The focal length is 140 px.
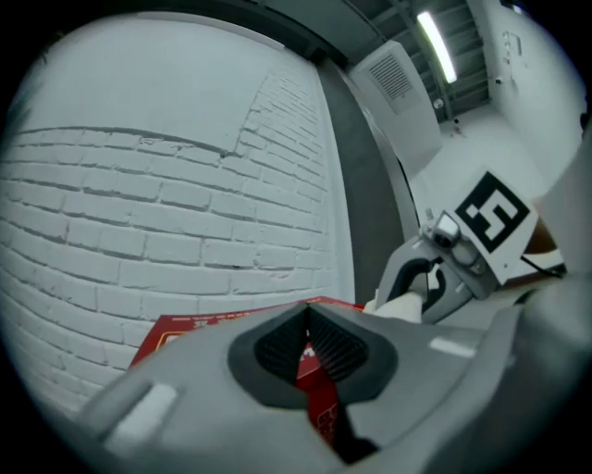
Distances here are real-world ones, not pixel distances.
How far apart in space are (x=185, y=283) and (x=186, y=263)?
0.043 meters

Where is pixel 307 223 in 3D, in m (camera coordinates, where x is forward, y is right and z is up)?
(0.466, 0.025, 0.038)

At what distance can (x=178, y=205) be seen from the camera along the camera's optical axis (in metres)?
0.253

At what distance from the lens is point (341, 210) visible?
55.5 centimetres

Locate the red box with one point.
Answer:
[320, 394]

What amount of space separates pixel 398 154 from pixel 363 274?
2.867 metres

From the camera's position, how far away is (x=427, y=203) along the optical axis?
2000 millimetres

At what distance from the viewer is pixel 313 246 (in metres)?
0.460

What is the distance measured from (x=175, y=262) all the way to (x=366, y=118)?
0.895 m

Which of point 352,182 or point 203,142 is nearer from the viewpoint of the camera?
point 203,142

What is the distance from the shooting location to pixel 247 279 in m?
0.318

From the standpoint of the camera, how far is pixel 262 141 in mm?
421

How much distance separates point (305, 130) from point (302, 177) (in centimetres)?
29.7

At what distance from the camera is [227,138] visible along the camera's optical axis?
0.342m

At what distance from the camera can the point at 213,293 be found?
26.5 centimetres

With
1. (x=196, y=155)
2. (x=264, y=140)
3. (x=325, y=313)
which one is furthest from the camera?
(x=264, y=140)

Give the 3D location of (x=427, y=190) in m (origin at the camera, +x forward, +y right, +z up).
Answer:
(1.998, 2.376, 0.835)

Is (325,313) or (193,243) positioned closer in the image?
(325,313)
